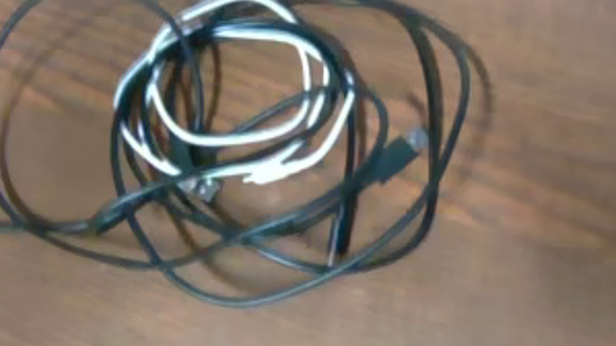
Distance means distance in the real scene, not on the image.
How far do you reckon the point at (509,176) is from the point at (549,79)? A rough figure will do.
Around 7 cm.
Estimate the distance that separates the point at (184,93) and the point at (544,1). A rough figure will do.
Roughly 23 cm in a straight line.
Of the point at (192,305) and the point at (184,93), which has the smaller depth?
The point at (192,305) is nearer the lens.
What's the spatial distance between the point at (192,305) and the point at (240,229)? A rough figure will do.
Around 5 cm, point to point.
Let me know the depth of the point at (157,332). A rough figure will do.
Looks like 37 cm.
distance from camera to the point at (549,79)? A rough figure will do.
It's about 38 cm away.
